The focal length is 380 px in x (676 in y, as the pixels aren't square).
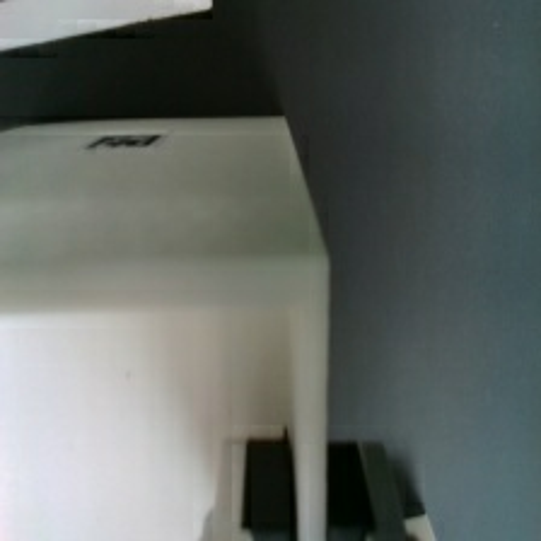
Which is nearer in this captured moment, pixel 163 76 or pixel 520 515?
pixel 163 76

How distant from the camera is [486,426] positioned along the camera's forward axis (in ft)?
0.647

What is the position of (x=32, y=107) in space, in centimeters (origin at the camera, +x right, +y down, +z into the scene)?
(-10.4, -3.9, 16.5)

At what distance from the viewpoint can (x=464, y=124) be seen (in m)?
0.171

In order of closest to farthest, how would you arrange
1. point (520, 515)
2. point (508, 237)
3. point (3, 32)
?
1. point (3, 32)
2. point (508, 237)
3. point (520, 515)

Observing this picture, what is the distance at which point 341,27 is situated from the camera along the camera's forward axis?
0.535ft

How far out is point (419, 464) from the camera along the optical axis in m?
0.200

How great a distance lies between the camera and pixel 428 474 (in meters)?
0.201

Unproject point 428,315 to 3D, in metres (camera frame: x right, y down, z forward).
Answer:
(0.075, 0.013, 0.186)

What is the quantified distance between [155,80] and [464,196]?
0.142 m

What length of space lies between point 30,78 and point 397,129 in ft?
0.523

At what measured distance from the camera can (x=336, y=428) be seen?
0.640 ft

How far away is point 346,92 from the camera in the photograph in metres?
0.168

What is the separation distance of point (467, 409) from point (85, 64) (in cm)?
20.2

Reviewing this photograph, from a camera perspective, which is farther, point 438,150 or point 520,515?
point 520,515

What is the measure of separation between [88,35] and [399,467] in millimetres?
187

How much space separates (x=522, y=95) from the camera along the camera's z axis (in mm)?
170
